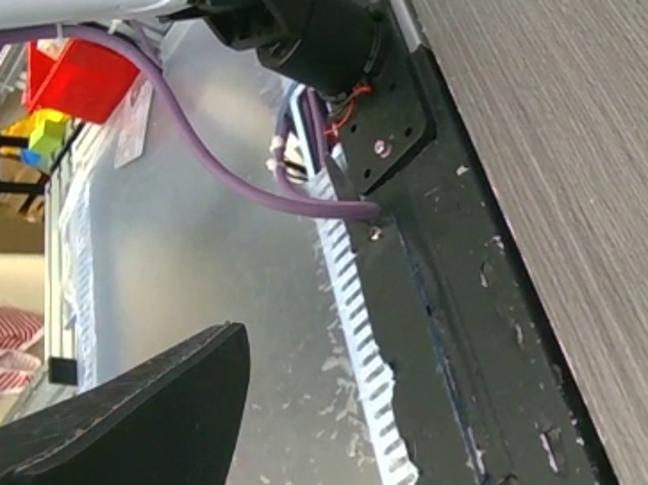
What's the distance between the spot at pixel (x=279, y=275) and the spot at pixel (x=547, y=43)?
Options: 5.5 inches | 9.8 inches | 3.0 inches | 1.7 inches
9.8 inches
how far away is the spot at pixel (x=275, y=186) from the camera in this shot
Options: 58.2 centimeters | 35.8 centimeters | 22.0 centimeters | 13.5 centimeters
58.2 centimeters
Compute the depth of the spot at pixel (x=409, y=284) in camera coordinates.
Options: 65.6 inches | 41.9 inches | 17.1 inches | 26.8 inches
17.1 inches
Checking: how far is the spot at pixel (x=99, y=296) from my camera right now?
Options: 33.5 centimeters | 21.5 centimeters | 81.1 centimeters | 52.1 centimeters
81.1 centimeters
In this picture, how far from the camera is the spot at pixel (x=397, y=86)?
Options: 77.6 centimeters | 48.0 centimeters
48.0 centimeters
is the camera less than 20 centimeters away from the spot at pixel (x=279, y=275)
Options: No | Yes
No
